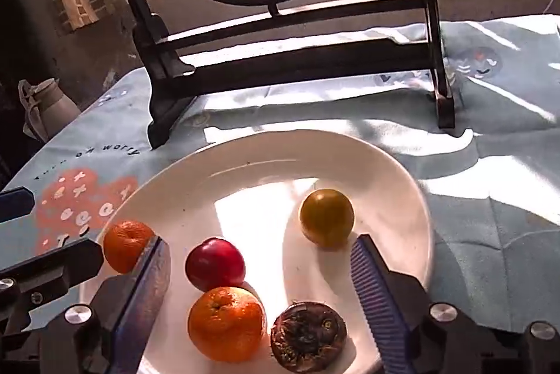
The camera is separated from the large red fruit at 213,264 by 22.2 centimeters.
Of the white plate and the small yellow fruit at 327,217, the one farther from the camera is the white plate.
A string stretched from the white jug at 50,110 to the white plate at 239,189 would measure 87.3 centimeters.
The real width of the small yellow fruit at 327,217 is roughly 3.7 centimeters.
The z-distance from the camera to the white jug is 93.3 centimeters.
